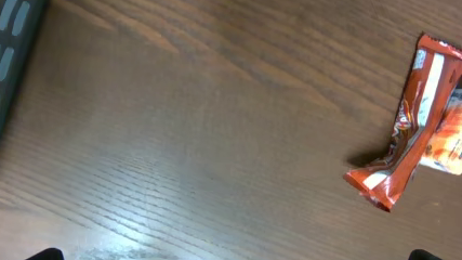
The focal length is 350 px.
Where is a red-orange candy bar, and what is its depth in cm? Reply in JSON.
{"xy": [380, 180], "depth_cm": 31.2}
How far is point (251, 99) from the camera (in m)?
0.332
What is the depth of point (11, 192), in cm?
32.3
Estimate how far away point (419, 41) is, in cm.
34.0
